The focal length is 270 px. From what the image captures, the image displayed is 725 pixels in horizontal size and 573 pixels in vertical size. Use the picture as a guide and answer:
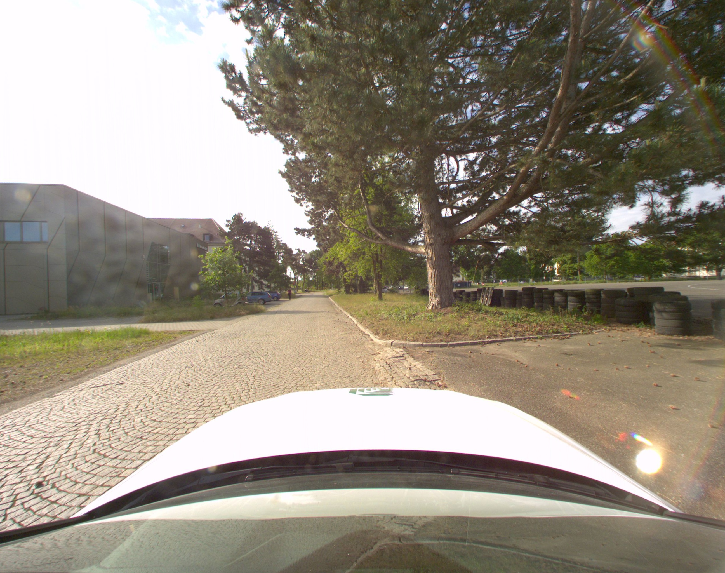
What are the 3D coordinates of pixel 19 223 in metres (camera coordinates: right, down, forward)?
(-26.95, -4.72, 21.00)

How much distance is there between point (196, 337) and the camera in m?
9.31

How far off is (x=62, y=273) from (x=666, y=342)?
3408cm

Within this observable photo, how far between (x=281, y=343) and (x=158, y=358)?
111 inches

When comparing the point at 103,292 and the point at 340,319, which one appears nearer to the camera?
the point at 340,319

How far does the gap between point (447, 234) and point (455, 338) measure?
486cm

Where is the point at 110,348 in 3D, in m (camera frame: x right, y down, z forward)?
(-7.55, 1.83, 7.95)

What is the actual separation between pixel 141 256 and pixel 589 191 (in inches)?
1528

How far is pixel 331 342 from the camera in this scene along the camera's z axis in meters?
7.63

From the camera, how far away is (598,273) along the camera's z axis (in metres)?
78.7

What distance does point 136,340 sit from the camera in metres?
9.22

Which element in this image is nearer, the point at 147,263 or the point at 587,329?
the point at 587,329

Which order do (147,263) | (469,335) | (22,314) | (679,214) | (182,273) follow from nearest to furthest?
(469,335) < (679,214) < (22,314) < (147,263) < (182,273)

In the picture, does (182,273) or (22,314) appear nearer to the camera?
(22,314)

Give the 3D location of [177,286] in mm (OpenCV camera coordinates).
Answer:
(-26291, 143, 37516)

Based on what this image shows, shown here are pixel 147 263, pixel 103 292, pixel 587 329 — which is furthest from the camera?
pixel 147 263

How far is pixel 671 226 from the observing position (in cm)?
877

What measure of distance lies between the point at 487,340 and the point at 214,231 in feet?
228

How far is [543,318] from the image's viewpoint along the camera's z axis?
832 centimetres

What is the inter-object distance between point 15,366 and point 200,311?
33.6 feet

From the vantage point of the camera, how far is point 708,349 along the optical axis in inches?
205

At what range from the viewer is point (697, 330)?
690 centimetres

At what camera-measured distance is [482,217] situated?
945 cm
